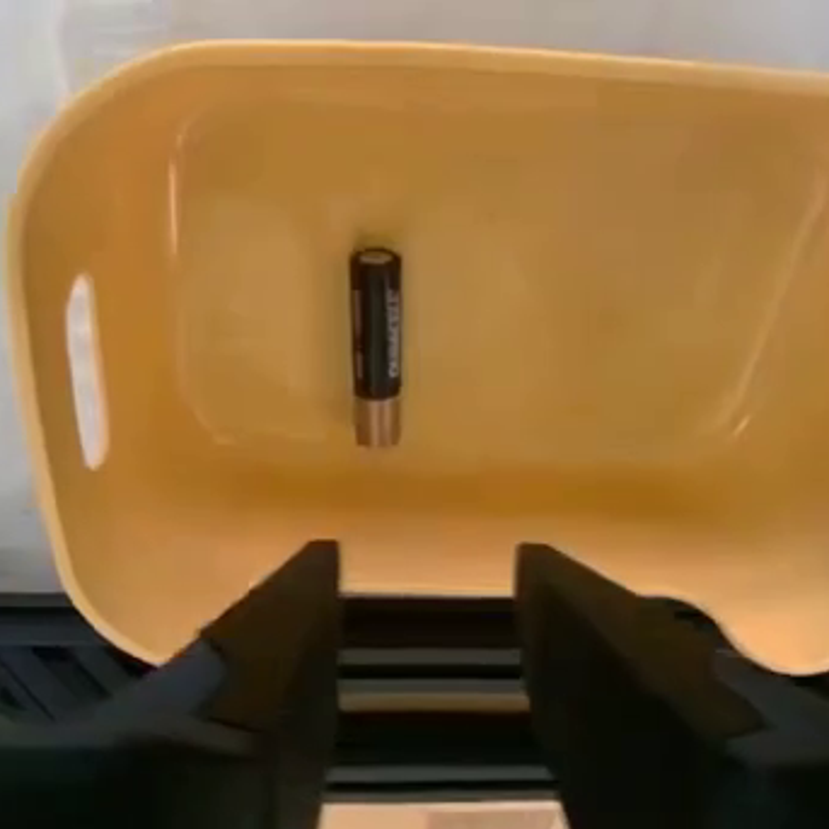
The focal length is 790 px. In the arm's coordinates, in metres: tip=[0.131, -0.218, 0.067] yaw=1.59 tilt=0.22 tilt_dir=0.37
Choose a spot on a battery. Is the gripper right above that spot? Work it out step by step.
Battery: pixel (378, 349)
Going straight down, the gripper lands at: (355, 359)
Error right in the image: about 0.005 m
Error up in the image: about 0.003 m
Image right, in the arm's axes = (cos(yaw), sin(yaw)) = (cos(1.59), sin(1.59)) = (-0.019, 1.000)
Image up, in the arm's axes = (-sin(yaw), cos(yaw)) = (-1.000, -0.019)
Move = error right * image right + error up * image up = 0.005 * (-0.019, 1.000) + 0.003 * (-1.000, -0.019) = (-0.003, 0.005) m
New position = tip + move = (0.131, -0.218) + (-0.003, 0.005) = (0.128, -0.213) m
Distance to move = sqrt((-0.003)^2 + 0.005^2) = 0.006 m
Lined up (within 0.02 m)? 0.006 < 0.02, so yes
